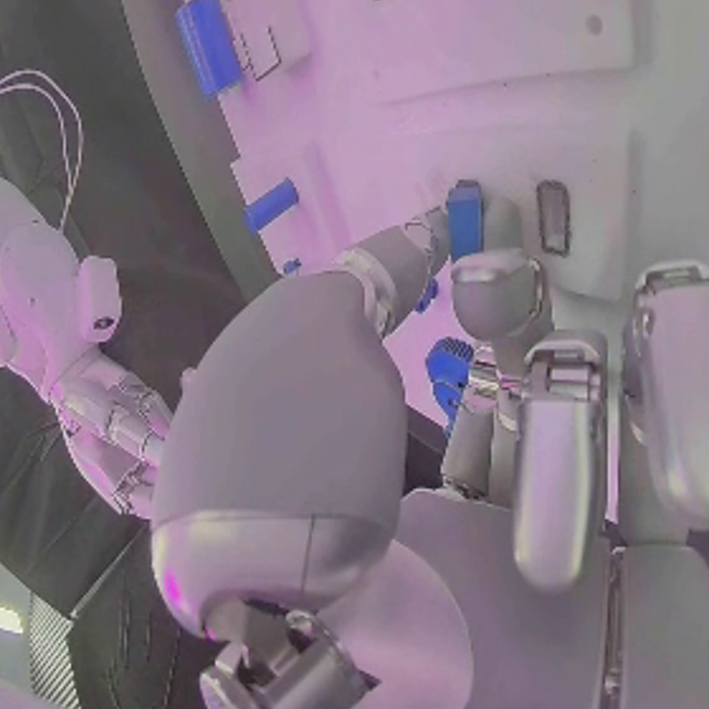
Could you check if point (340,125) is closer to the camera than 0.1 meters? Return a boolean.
false
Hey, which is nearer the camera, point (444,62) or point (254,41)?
point (444,62)
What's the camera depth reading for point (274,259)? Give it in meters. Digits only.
0.365
